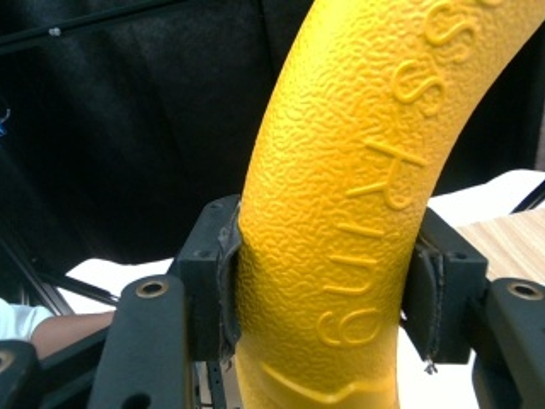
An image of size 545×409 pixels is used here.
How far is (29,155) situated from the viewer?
4.151 ft

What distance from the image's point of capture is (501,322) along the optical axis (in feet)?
0.20

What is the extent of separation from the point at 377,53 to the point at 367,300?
4.7cm

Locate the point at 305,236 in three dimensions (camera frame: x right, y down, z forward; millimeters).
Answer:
(7, 6, 72)

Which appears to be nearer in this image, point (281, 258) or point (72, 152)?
point (281, 258)

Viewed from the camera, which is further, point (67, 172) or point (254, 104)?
point (67, 172)

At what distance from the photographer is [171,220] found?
4.612 ft

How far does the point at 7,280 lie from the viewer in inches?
52.83

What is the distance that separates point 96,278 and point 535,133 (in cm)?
178.7

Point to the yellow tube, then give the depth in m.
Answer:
(341, 212), 0.070 m

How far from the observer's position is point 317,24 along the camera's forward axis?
0.07 m

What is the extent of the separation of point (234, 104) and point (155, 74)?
250 mm

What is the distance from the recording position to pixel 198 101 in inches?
46.40

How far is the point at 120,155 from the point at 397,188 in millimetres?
1315

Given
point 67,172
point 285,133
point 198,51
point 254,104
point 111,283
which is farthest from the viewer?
point 111,283

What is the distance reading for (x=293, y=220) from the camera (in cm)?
7.3

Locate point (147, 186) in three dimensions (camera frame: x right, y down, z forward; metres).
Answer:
(-0.443, -0.063, 1.326)

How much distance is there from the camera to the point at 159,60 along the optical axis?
3.613 ft
